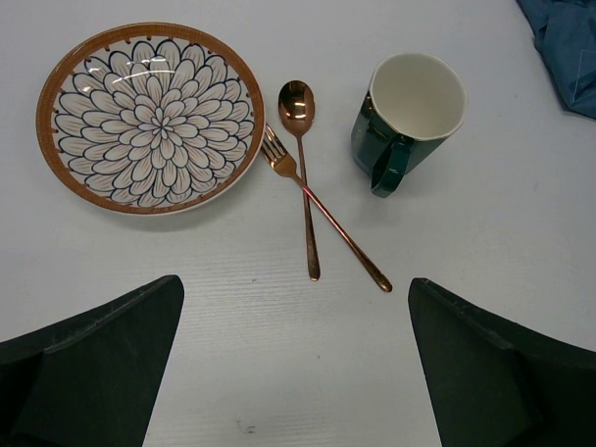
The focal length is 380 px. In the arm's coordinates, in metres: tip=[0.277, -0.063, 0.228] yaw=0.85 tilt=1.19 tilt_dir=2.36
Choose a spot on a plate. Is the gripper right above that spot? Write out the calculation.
Plate: pixel (150, 116)
Where the gripper would land: (270, 329)
Offset right in the picture ≈ -0.130 m
Offset up in the picture ≈ 0.210 m
Picture right, in the arm's axes = (cos(yaw), sin(yaw)) = (cos(0.85), sin(0.85)) = (0.660, 0.751)
Picture up, in the arm's axes = (-sin(yaw), cos(yaw)) = (-0.751, 0.660)
Move = offset right * picture right + offset up * picture up = -0.130 * (0.660, 0.751) + 0.210 * (-0.751, 0.660) = (-0.244, 0.041) m
New position = tip + move = (0.277, -0.063) + (-0.244, 0.041) = (0.033, -0.022) m
Distance to move = sqrt((-0.244)^2 + 0.041^2) = 0.247 m
Lined up (within 0.02 m)? 0.247 >= 0.02, so no
